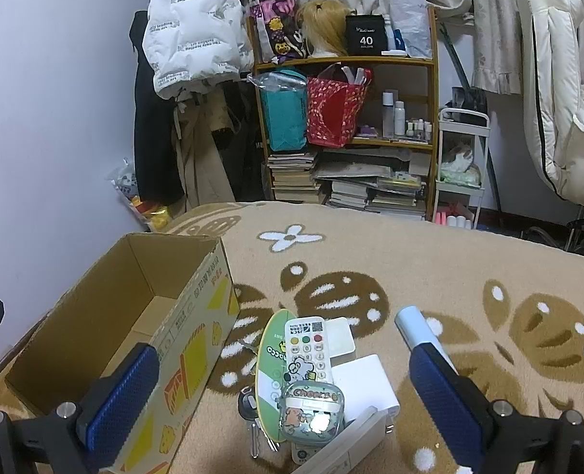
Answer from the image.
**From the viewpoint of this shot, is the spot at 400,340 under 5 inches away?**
No

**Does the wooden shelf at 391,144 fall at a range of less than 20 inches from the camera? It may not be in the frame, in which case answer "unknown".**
No

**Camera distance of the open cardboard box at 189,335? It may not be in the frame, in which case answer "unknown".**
From the viewpoint of this photo, the open cardboard box at 189,335 is 9.6 inches away.

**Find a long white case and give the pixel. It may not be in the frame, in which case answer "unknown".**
329,467

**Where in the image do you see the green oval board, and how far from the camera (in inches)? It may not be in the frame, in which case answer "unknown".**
268,374, 10.3 inches

